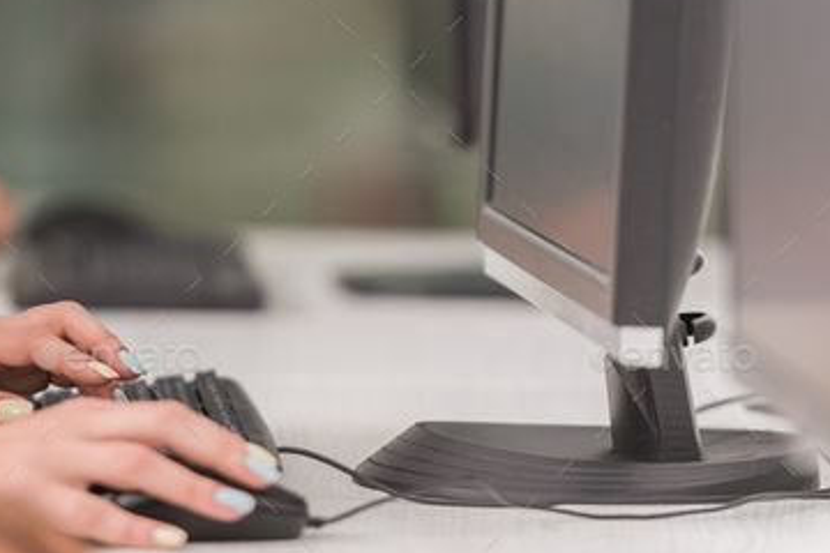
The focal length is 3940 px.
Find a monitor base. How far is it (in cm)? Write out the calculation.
Pixel: (577, 468)
Edge pixels: (360, 468), (817, 468)
Apparent span = 817 − 360 = 457 px
Actual span ≈ 22.5 cm
Depth = focal length × actual span / apparent span = 3940 × 22.5 / 457 = 194.0 cm
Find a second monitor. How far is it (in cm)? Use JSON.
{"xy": [607, 49], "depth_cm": 180.1}
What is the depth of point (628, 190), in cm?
176.7
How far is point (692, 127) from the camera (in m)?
1.776
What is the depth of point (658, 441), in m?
1.958
